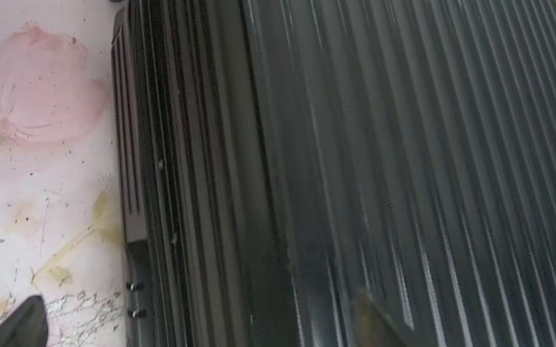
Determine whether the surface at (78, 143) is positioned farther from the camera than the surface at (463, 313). yes
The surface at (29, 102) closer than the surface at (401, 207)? no
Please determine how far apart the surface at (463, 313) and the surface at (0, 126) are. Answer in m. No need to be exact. 0.33
